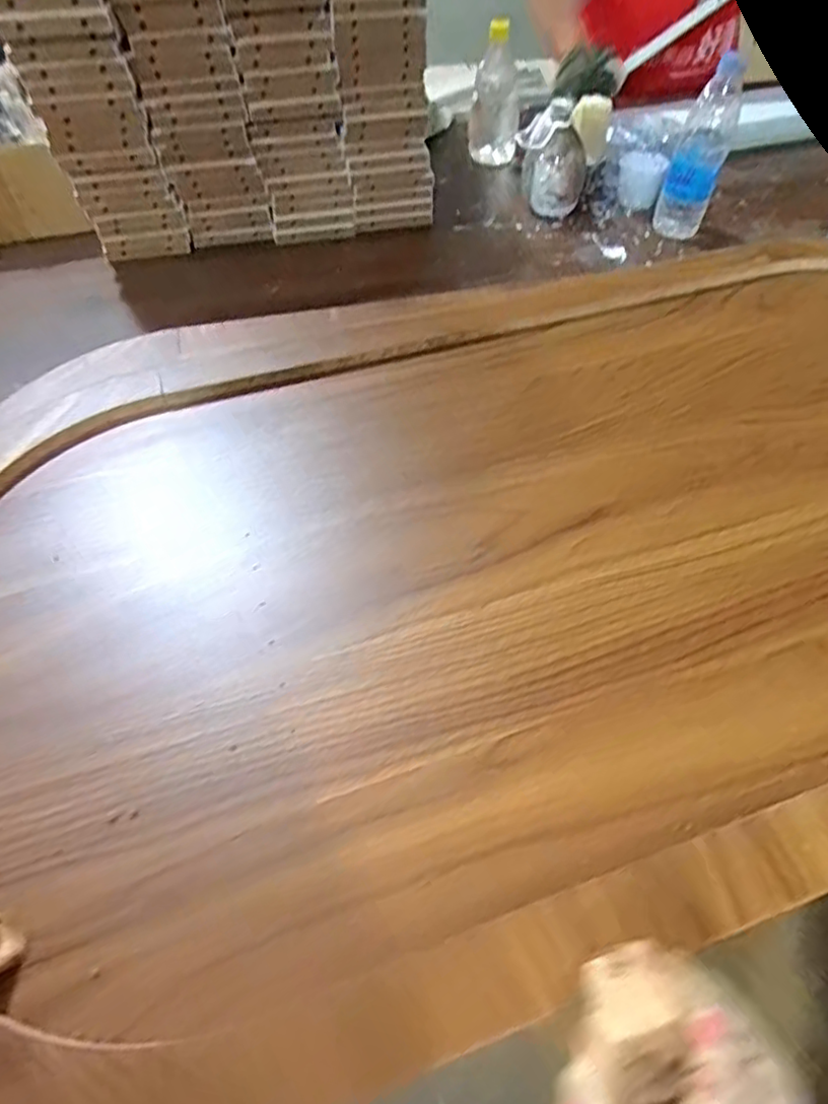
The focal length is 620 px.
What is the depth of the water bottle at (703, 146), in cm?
79.7
